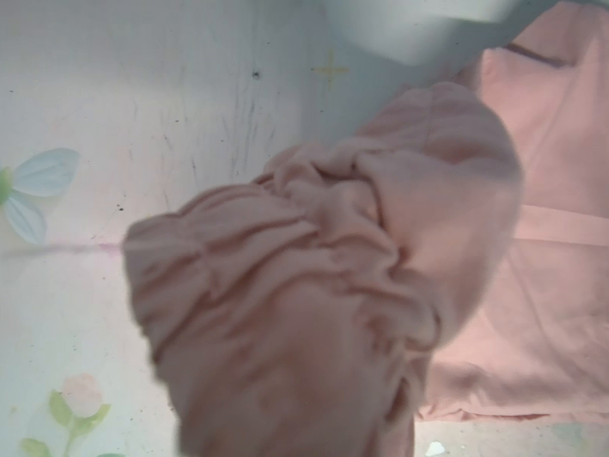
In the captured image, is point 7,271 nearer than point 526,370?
Yes

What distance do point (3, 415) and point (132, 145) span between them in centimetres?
29.0

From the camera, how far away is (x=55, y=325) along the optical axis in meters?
0.22

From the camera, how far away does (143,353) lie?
0.23 meters

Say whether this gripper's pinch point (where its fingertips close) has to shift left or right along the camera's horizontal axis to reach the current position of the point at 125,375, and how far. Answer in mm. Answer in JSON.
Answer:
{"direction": "left", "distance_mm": 169}

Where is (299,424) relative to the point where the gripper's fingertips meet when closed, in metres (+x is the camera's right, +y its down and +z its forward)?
(0.008, 0.011, 0.001)

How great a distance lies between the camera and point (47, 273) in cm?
21.3

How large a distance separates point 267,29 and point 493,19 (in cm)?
18.2

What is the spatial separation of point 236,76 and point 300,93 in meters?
0.06

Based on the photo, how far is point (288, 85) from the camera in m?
0.22

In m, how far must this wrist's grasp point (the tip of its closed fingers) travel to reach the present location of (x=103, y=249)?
0.22

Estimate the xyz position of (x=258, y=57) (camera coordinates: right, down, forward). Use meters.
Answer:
(-0.040, -0.131, 0.217)

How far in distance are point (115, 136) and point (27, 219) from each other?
0.11 metres

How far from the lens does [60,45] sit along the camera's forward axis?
19.9 centimetres

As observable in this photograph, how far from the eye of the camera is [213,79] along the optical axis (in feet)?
0.70

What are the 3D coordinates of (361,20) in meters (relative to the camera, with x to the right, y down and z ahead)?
(0.044, -0.157, 0.225)

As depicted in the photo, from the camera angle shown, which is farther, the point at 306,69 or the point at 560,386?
the point at 560,386

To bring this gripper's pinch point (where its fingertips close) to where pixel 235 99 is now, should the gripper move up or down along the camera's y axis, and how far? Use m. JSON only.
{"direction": "up", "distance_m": 0.158}

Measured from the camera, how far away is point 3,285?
20.8 centimetres

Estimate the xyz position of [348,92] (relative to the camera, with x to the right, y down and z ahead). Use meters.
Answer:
(0.036, -0.107, 0.230)

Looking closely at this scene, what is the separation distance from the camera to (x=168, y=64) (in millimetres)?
210

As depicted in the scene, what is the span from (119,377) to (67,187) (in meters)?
0.18

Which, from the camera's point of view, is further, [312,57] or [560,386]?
[560,386]

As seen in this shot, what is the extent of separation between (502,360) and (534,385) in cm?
3.7

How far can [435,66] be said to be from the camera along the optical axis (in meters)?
0.23
